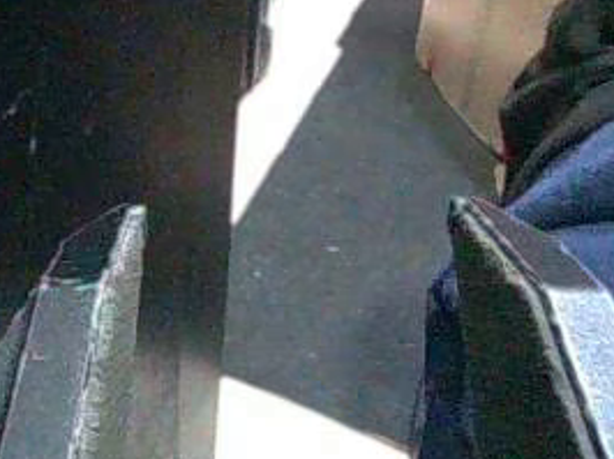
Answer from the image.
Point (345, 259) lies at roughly 43 inches from the camera.
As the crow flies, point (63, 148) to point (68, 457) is 10 inches.
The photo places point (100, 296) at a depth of 3 inches.
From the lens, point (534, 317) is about 3 inches away.
